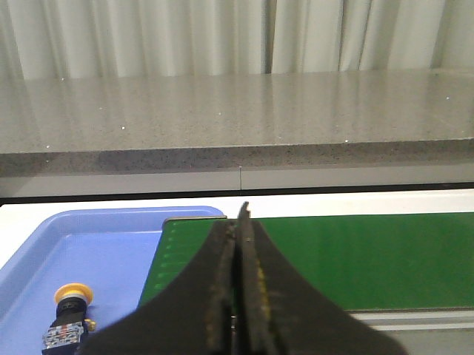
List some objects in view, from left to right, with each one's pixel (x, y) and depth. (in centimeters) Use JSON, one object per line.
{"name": "blue tray", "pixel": [111, 251], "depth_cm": 50.0}
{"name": "green board", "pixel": [418, 260], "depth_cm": 36.7}

